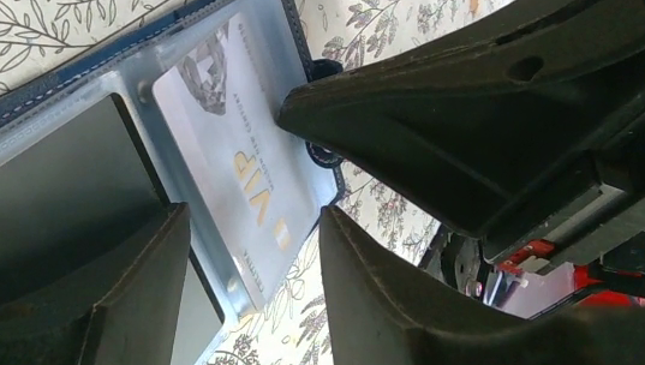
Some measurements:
[request] Report the depth value at pixel 232,210. Round it. Spell it out.
[reply] sixteen centimetres
[request] Is pixel 268,340 in excess of 8.7 centimetres from the lens? (Y/N)
[reply] Y
[request] How much distance separates the camera from pixel 227,147? Round it. Spell it out.
[reply] sixteen centimetres
[request] How much more distant from the viewpoint is pixel 135,79 than pixel 101,331? Round it. Spell it out.
[reply] seven centimetres
